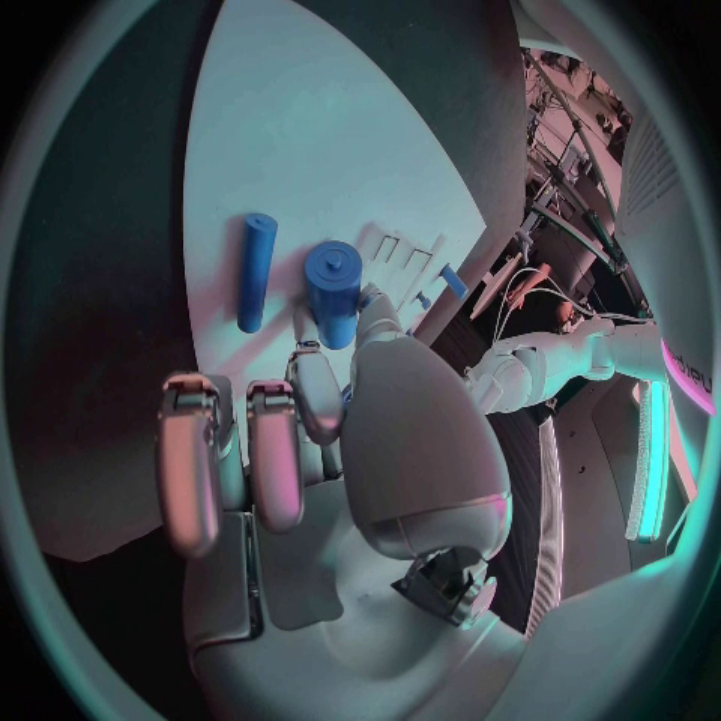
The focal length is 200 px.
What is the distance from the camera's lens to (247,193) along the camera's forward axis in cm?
6.5

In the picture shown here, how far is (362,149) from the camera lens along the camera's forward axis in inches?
3.23

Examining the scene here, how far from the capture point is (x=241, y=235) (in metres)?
0.075

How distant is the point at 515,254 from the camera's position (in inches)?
46.57

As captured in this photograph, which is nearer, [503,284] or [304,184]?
[304,184]

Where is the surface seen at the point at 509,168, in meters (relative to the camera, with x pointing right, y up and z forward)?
(0.224, 0.222, 0.189)

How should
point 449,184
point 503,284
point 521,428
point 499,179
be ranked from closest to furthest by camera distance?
point 449,184 < point 499,179 < point 503,284 < point 521,428

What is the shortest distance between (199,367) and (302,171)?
10.8cm

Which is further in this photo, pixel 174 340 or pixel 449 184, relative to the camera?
pixel 449 184

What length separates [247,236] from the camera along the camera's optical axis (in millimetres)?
69

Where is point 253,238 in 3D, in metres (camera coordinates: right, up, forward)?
(-0.040, 0.039, 0.068)

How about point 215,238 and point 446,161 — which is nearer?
point 215,238

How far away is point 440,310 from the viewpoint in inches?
18.71

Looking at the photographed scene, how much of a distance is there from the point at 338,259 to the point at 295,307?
4.5cm

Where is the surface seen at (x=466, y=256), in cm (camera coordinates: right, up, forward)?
(19.4, 14.5, 30.2)

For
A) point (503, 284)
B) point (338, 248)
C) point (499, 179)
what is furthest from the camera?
point (503, 284)

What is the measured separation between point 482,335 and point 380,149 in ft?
7.496

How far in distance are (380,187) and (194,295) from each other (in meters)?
0.114

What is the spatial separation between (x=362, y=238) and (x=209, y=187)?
0.096m

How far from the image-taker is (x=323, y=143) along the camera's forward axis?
70 mm

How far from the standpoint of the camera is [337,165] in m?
0.081

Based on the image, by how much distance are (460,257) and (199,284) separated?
337 millimetres

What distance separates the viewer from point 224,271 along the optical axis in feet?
0.265
